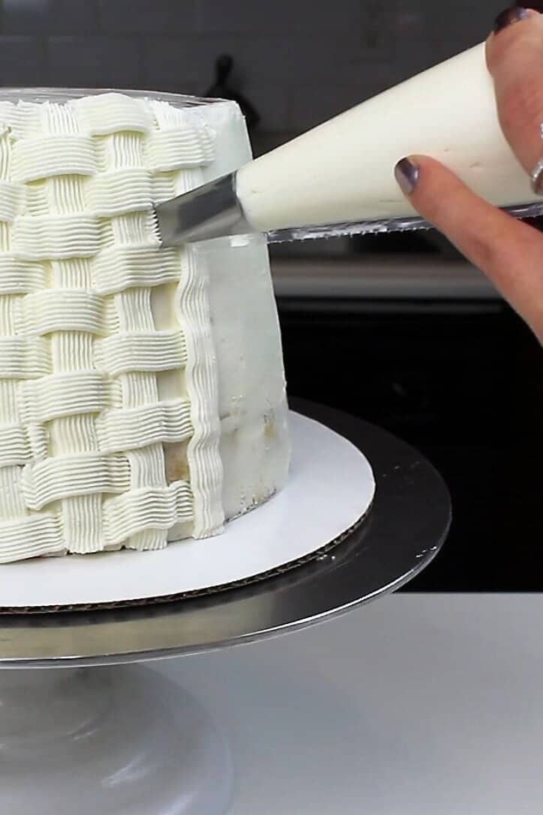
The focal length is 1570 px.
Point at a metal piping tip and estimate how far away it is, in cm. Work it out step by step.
Position in the image: (202, 214)
Edge pixels: (158, 228), (239, 203)
Size in pixels = √((239 − 158)² + (228 − 203)²) = 85 px
Actual size ≈ 3.9 cm
Depth = focal length × actual size ÷ size in pixels = 1570 × 3.9 ÷ 85 = 72.0 cm
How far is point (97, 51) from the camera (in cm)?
107.9
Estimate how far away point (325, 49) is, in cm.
107.6
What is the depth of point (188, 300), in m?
0.75
